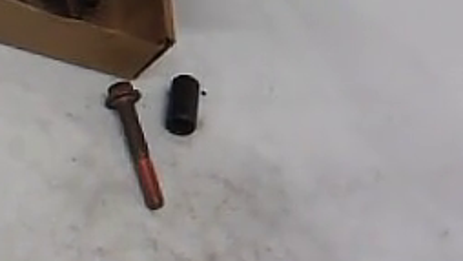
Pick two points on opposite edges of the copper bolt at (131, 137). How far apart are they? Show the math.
Physical size ~ 7.1 cm
Edge pixels: (119, 82), (148, 207)
Size in pixels = sqrt((148 - 119)**2 + (207 - 82)**2) = 128 px
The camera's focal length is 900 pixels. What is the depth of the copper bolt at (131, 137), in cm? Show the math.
Distance from the camera = focal length * physical size / size in pixels = 900 * 7.1 / 128 = 49.9 cm
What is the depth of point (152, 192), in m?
0.47
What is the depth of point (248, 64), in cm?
59.6
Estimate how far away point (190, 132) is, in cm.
51.9
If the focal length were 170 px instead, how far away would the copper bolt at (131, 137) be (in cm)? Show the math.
Distance from the camera = focal length * physical size / size in pixels = 170 * 7.1 / 128 = 9.4 cm
